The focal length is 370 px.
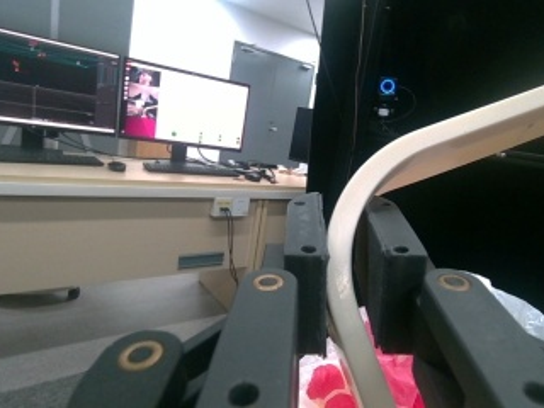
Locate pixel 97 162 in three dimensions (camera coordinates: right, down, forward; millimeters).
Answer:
(-697, -167, 1542)

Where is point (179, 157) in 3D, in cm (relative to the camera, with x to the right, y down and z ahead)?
(-45.3, -23.1, 186.7)

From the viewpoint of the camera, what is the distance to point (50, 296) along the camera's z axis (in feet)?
6.080

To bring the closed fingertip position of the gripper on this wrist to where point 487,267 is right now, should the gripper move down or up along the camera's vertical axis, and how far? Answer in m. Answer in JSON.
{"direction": "down", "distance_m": 0.203}

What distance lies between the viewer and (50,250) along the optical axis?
4.322ft

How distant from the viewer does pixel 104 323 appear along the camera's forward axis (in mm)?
1703

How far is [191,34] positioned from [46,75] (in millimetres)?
3006

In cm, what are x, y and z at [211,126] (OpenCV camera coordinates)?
(-29.1, -37.9, 184.1)

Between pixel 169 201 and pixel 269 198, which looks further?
pixel 269 198

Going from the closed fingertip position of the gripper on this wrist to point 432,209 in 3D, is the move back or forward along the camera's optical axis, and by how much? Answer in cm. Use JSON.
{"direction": "forward", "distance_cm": 122.9}

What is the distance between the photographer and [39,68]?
4.837 ft

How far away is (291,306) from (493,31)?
142.6 cm

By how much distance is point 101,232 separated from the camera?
1.383 meters

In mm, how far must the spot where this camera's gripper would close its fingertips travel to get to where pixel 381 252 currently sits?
35

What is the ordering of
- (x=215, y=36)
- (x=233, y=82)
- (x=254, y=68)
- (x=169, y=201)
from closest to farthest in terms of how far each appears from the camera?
(x=169, y=201), (x=233, y=82), (x=215, y=36), (x=254, y=68)

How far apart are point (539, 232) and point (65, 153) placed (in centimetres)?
176.2

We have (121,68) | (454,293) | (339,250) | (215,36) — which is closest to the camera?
(454,293)

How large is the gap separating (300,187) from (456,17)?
37.24 inches

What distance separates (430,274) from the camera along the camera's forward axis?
7.2cm

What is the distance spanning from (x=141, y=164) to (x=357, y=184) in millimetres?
1741

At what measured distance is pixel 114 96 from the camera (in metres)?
1.617

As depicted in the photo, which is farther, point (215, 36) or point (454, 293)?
point (215, 36)

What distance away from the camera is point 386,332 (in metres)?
0.078

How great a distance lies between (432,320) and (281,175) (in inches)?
75.63

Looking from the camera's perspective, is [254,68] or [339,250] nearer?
[339,250]

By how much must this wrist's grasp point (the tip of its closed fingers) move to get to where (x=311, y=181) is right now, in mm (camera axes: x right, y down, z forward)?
(148, -102, 1404)

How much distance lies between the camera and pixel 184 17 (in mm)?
4079
